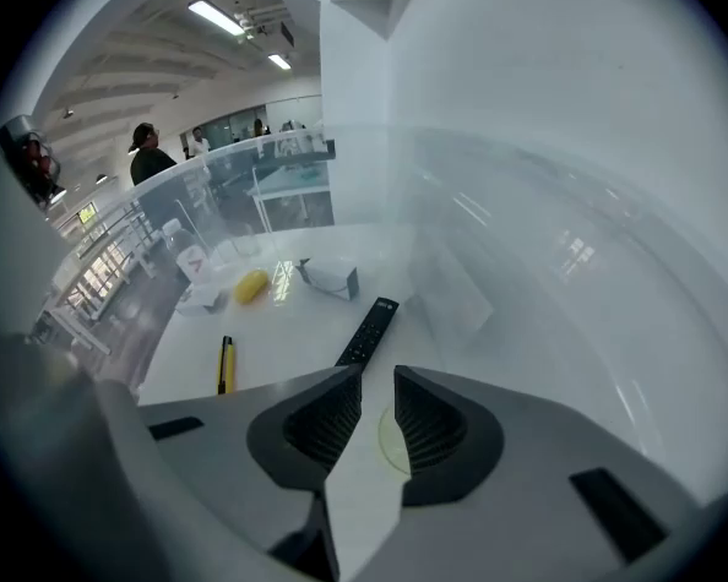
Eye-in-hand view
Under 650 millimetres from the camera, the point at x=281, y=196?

yes

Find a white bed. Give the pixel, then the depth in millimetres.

This photo doesn't show any white bed.

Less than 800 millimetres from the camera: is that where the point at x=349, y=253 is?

yes

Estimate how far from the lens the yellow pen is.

about 264 millimetres

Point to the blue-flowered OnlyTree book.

The camera can't see the blue-flowered OnlyTree book from here.

